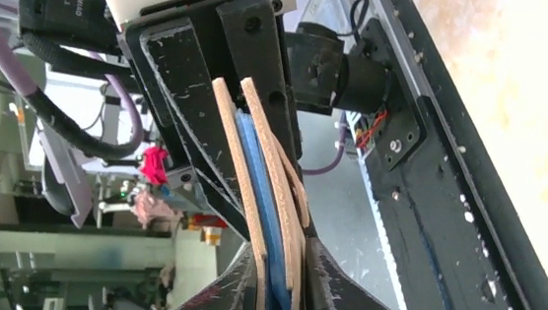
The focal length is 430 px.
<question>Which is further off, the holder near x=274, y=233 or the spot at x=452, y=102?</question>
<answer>The spot at x=452, y=102</answer>
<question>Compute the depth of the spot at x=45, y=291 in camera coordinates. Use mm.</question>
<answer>4665 millimeters</answer>
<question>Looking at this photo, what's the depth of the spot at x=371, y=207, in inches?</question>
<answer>19.6 inches</answer>
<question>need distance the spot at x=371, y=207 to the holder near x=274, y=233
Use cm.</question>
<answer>40.2 centimeters</answer>
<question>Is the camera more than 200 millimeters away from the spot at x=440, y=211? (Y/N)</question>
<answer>Y</answer>
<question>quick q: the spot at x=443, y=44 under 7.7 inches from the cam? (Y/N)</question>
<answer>N</answer>
